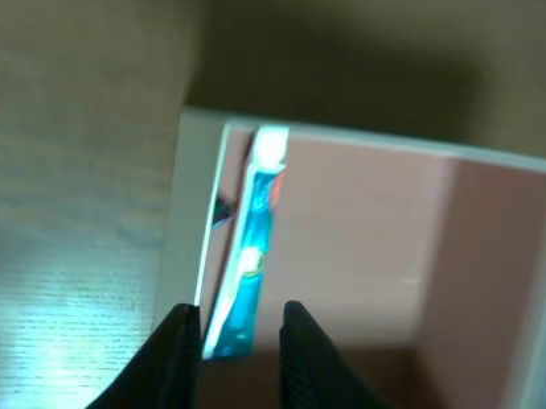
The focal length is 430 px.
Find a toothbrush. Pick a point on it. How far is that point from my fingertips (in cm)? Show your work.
Where the fingertips would meet: at (224, 324), depth ≈ 9.5 cm
Toothbrush: at (228, 342), depth ≈ 25.8 cm
Forward = object depth - fingertip depth = 25.8 - 9.5 = 16.3 cm
Right of the fingertips ≈ 0.0 cm
Down from the fingertips ≈ 6.9 cm
Distance = √(forward² + right² + down²) = √(16.3² + 0.0² + 6.9²) = 17.7 cm
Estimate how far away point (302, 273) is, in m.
0.281
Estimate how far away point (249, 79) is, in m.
0.249
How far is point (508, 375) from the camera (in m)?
0.241
